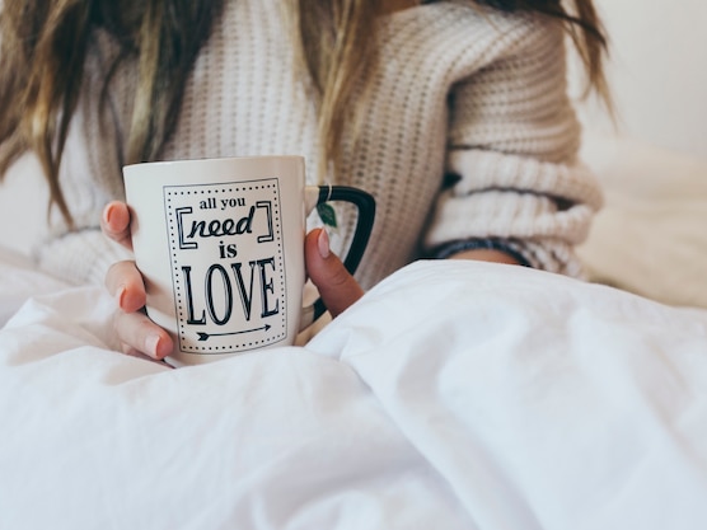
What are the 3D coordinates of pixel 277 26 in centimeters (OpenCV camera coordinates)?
(-8, -24, 65)

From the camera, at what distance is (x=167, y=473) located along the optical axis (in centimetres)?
24

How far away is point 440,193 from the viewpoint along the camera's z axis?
70 centimetres

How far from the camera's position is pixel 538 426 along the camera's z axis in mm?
232

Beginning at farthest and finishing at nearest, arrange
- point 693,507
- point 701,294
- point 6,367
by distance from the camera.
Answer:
1. point 701,294
2. point 6,367
3. point 693,507

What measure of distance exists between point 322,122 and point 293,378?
0.38 m

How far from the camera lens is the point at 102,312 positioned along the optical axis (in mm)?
422

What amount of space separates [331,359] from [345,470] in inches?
2.6

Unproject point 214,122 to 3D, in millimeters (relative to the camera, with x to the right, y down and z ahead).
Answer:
(-143, -146, 660)

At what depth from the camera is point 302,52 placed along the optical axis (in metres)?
0.62

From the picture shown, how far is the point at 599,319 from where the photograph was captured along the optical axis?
0.27m

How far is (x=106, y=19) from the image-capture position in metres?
0.66

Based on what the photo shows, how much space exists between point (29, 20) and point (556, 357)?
0.62 metres

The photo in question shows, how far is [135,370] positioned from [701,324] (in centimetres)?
27

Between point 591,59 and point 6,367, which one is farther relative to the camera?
point 591,59

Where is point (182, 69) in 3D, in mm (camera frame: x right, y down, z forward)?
(-170, -195, 640)

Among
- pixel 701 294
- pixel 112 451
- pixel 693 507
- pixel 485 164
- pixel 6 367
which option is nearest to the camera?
pixel 693 507

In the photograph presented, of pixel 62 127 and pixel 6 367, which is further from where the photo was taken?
pixel 62 127

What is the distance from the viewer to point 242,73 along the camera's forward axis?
2.13 feet

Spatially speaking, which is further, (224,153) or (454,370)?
(224,153)

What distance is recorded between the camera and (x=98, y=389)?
0.26 m

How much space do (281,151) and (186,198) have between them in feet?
1.10

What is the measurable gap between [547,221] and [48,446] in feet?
1.63
